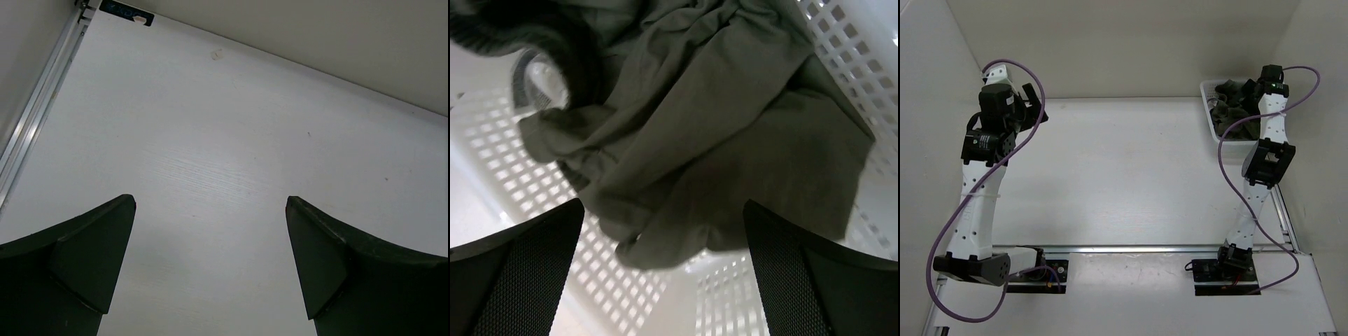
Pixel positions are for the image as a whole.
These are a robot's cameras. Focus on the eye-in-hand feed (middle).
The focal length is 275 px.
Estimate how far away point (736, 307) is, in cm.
21.9
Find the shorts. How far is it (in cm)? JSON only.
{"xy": [716, 126], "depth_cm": 15.8}
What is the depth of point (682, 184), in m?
0.176
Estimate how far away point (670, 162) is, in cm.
16.7
